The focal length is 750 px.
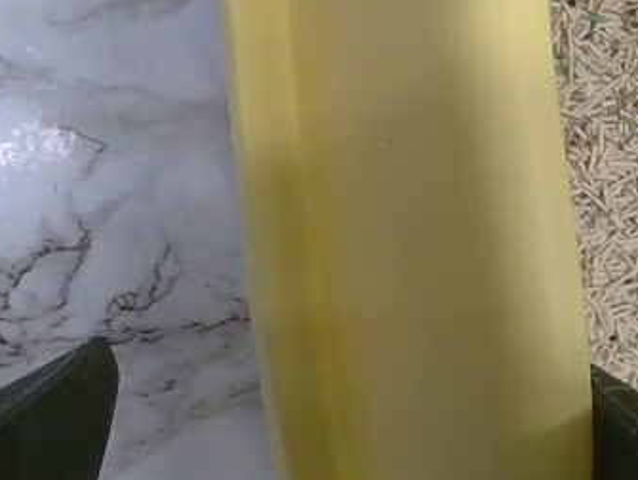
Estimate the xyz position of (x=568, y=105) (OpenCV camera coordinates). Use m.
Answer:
(0.084, -0.045, 0.249)

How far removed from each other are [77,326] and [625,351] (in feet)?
0.619

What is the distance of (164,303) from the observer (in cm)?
23.0

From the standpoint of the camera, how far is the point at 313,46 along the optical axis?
0.152 metres

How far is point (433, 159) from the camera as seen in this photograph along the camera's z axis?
0.406ft

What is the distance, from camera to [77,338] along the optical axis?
0.223 metres

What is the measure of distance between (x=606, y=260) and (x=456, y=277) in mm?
153

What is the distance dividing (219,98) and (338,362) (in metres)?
0.107

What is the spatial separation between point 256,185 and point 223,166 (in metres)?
0.076

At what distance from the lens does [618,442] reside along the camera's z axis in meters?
0.098

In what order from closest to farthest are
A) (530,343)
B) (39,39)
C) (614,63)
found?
1. (530,343)
2. (39,39)
3. (614,63)

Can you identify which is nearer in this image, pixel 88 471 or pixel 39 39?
pixel 88 471

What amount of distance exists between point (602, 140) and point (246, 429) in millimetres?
152

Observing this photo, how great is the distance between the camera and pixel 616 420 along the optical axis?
9.9cm

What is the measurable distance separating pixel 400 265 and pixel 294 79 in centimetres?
5.0

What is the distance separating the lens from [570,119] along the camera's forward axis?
0.819 feet

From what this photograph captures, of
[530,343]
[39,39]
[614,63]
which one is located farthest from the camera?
[614,63]

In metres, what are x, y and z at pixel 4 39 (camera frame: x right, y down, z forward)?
(-0.088, -0.056, 0.215)

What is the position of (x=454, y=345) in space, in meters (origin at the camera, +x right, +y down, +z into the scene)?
(0.023, 0.018, 0.124)

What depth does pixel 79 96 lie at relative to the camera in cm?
22.1

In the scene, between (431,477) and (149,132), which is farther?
(149,132)

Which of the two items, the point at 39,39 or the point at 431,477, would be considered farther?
the point at 39,39

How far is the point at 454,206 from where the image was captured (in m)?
0.121
